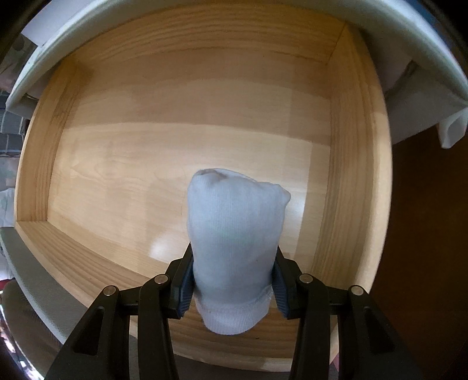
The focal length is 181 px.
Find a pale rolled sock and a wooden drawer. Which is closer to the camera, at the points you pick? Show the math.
Pale rolled sock: at (234, 243), depth ≈ 8.3 cm
Wooden drawer: at (187, 123), depth ≈ 15.6 cm
Depths: 8.3 < 15.6
Closer to the camera: pale rolled sock
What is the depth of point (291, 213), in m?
0.14
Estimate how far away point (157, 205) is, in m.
0.16
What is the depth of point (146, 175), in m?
0.16
